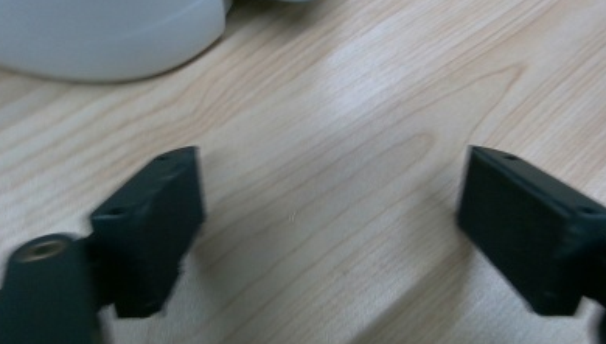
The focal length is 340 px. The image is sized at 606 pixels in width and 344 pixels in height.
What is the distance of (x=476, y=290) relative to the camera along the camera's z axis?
91 mm

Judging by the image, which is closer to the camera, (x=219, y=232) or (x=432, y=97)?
(x=219, y=232)

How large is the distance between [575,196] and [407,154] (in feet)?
0.169

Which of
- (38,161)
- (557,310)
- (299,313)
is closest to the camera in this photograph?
(557,310)

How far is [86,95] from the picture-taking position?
0.400ft

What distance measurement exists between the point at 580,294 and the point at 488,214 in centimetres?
2.2

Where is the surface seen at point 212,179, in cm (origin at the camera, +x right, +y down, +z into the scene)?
(-2.9, 0.2, 10.7)

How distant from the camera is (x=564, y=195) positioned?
0.062 metres

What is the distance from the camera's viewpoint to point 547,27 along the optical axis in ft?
0.440

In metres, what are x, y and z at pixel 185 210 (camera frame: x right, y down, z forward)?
(-0.028, 0.009, 0.080)

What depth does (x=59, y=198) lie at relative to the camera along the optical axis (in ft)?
0.343

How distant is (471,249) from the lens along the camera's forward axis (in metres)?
0.096

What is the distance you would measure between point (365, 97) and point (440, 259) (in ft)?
0.195

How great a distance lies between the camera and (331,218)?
101 millimetres

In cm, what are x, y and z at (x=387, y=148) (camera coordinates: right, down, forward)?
(2.8, -0.8, 11.1)

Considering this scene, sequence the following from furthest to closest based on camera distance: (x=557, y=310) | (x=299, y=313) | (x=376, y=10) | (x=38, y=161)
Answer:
(x=376, y=10) > (x=38, y=161) > (x=299, y=313) > (x=557, y=310)

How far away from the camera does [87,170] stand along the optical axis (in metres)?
0.109

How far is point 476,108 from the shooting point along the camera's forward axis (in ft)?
0.385

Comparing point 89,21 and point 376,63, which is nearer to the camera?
point 89,21

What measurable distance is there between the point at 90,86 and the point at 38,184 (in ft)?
0.130

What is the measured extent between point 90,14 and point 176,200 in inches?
2.65

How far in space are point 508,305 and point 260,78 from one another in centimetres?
10.6
